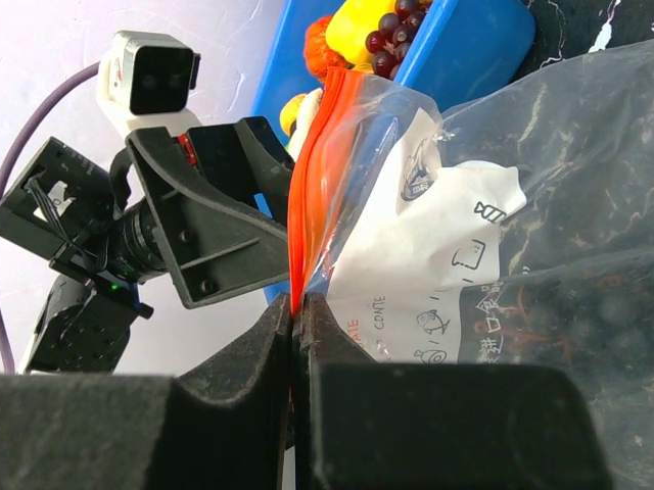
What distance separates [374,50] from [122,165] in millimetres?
249

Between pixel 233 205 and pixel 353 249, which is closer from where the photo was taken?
pixel 353 249

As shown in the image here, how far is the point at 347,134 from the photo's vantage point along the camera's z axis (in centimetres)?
15.5

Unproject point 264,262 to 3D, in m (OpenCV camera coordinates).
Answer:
(-0.032, 0.009, 0.225)

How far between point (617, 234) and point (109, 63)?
12.91 inches

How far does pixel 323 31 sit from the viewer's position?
0.51 m

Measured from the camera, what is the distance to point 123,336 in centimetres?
31.9

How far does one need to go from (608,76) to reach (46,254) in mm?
387

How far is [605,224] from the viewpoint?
11.05 inches

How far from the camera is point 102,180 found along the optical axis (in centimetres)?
29.1

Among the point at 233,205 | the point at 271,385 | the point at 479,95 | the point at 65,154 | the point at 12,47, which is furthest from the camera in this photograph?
the point at 12,47

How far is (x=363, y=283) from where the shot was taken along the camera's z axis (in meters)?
0.16

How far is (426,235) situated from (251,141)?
0.546 feet

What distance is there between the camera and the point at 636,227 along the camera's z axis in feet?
0.90

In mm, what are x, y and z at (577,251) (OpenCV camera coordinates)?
(161, 4, 285)

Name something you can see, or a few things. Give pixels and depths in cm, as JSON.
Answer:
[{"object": "orange-red zipper", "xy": [311, 184], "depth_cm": 14.8}, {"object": "white label", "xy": [428, 255], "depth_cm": 16.1}]

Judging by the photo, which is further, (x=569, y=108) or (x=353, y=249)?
(x=569, y=108)

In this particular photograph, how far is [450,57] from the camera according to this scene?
1.095ft
